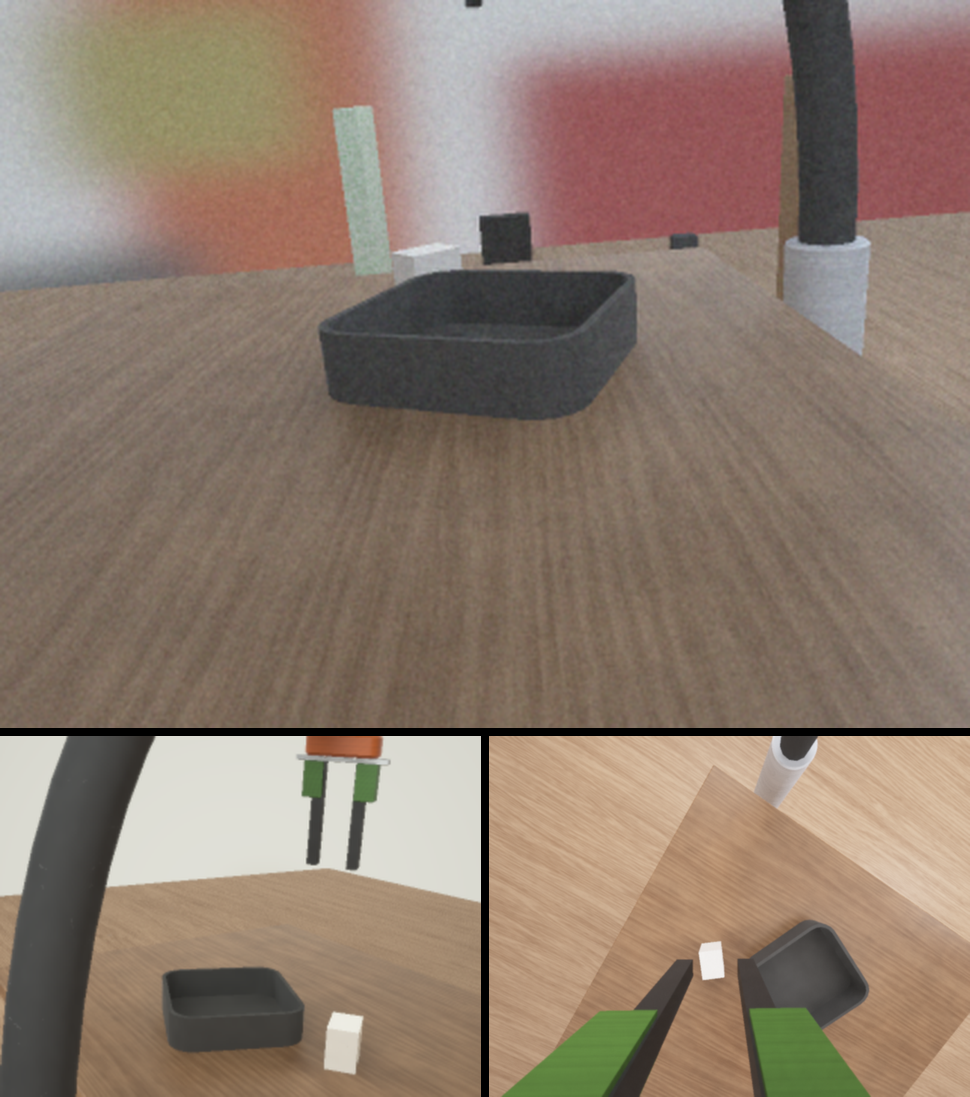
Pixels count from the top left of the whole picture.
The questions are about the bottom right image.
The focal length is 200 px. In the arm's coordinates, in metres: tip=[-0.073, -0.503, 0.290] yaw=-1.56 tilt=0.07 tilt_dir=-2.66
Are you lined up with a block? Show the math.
Block: at (712, 960)
Where the gripper would land: (718, 915)
Gap right in the picture ~ -0.014 m
Gap up in the picture ~ -0.080 m
Picture right, in the arm's axes = (cos(yaw), sin(yaw)) = (cos(-1.56), sin(-1.56)) = (0.011, -1.000)
Picture up, in the arm's axes = (-sin(yaw), cos(yaw)) = (1.000, 0.011)
Move = gap right * picture right + gap up * picture up = -0.014 * (0.011, -1.000) + (-0.080) * (1.000, 0.011) = (-0.080, 0.013) m
New position = tip + move = (-0.073, -0.503) + (-0.080, 0.013) = (-0.153, -0.490) m
Length of the move = sqrt((-0.080)**2 + 0.013**2) = 0.081 m
Lined up (within 0.02 m)? 0.081 >= 0.02, so no
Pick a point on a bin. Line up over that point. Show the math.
Bin: at (812, 973)
Where the gripper would land: (718, 915)
Gap right in the picture ~ 0.219 m
Gap up in the picture ~ -0.140 m
Picture right, in the arm's axes = (cos(yaw), sin(yaw)) = (cos(-1.56), sin(-1.56)) = (0.011, -1.000)
Picture up, in the arm's axes = (-sin(yaw), cos(yaw)) = (1.000, 0.011)
Move = gap right * picture right + gap up * picture up = 0.219 * (0.011, -1.000) + (-0.140) * (1.000, 0.011) = (-0.138, -0.221) m
New position = tip + move = (-0.073, -0.503) + (-0.138, -0.221) = (-0.211, -0.724) m
Length of the move = sqrt((-0.138)**2 + (-0.221)**2) = 0.261 m
Already lined up (within 0.02 m)? 0.261 >= 0.02, so no
